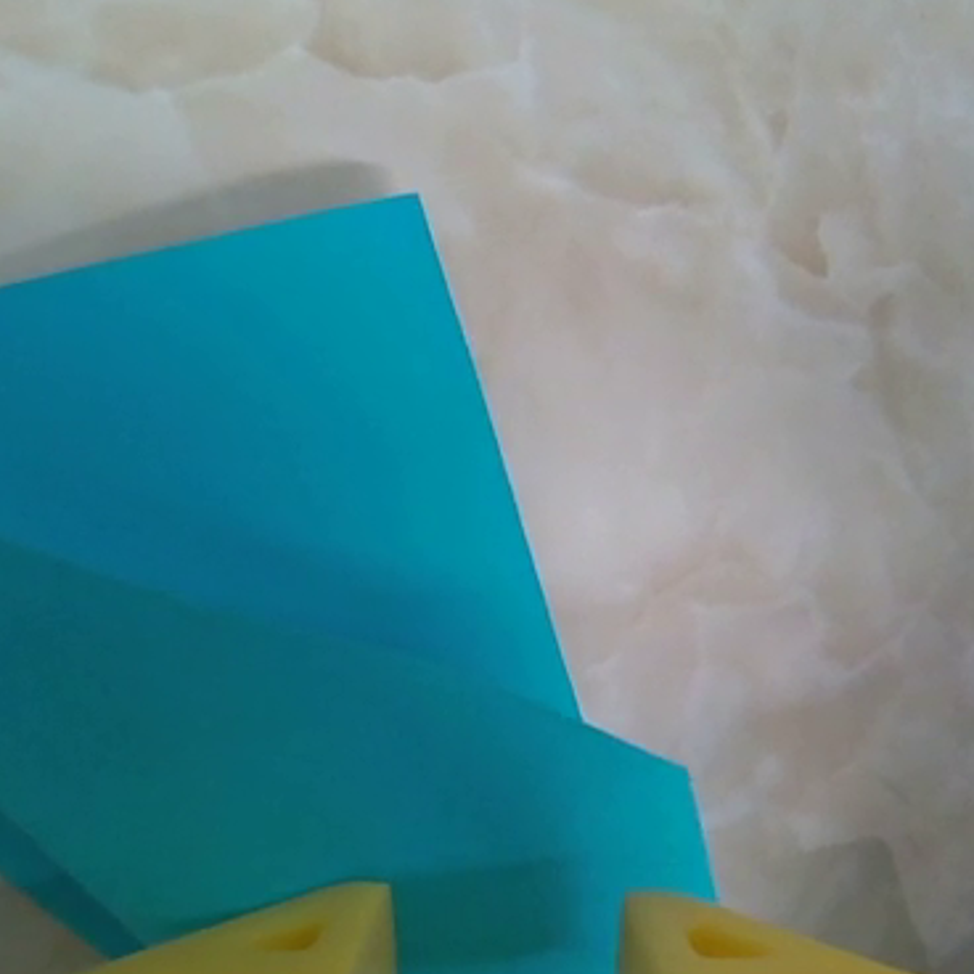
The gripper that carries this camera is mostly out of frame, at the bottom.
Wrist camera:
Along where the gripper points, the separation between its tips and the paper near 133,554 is 1.0 centimeters.
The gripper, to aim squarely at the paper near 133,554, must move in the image up.
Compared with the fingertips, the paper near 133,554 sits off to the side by 3.2 centimeters to the left.
